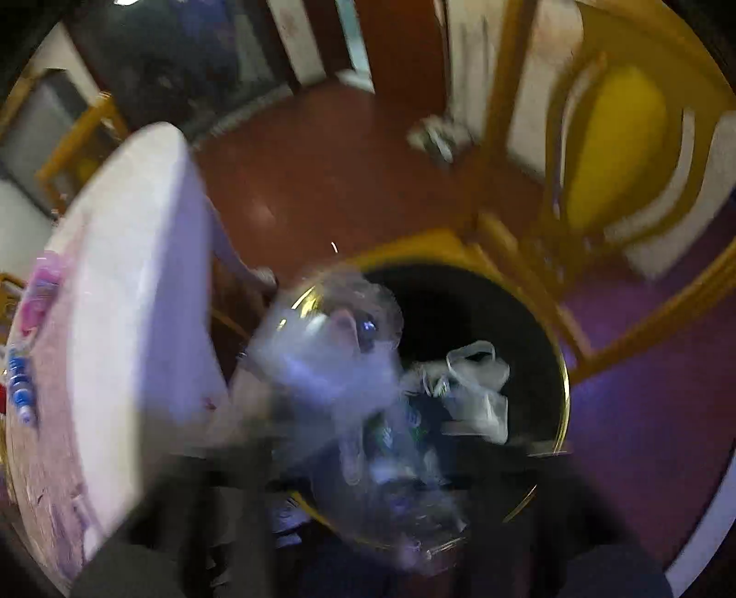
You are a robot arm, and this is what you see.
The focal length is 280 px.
I need the actual distance from the spot at pixel (353, 69) to the spot at pixel (318, 202), not the on-screen one.
A: 4.085 m
B: 2.012 m
C: 0.991 m
D: 8.294 m
B
I need the actual distance from the spot at pixel (533, 158) to the spot at pixel (513, 203), not the on-screen one.
A: 0.198 m
B: 0.087 m
C: 0.131 m
D: 0.300 m
D
I need the actual distance from the spot at pixel (290, 86) to the spot at pixel (476, 242), not the on-screen one.
A: 2.619 m
B: 4.219 m
A
please estimate depth for the spot at pixel (290, 86)
A: 4.394 m
B: 2.005 m
B
Camera-to-spot at pixel (151, 277) range?
A: 0.089 m
B: 0.143 m
C: 0.231 m
B
Say how much deeper the spot at pixel (533, 158) sits than the spot at pixel (476, 242).
A: 0.740 m
B: 0.500 m
B
What is the distance between the camera and the spot at pixel (318, 202)?
A: 1.243 m
B: 1.790 m
A
Does the spot at pixel (353, 69) fall at a range of less than 4.3 m from the camera?
A: No
B: Yes
B
